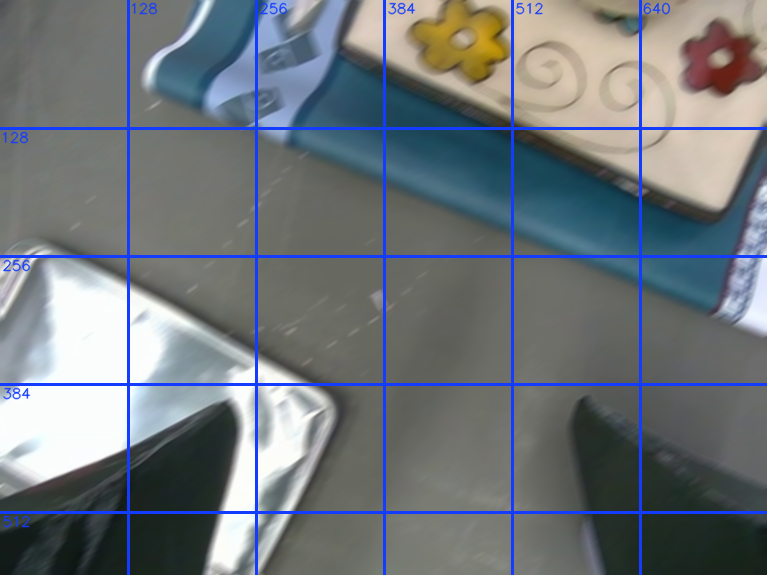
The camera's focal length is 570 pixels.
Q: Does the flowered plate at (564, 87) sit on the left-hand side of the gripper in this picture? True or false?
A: False.
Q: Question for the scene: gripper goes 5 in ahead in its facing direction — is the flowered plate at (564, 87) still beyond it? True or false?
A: True.
